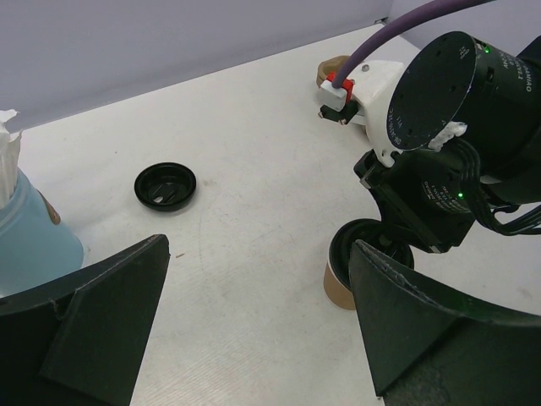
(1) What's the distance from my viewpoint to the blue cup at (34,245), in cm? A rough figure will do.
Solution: Approx. 35 cm.
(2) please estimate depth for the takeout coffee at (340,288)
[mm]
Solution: Approx. 377 mm.
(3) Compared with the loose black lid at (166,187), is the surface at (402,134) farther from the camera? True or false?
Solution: False.
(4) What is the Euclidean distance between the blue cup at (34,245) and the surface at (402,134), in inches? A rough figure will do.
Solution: Approx. 15 in.
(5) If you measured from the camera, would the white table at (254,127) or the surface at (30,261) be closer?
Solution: The surface at (30,261).
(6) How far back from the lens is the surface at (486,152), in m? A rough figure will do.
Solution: Approx. 0.15 m.
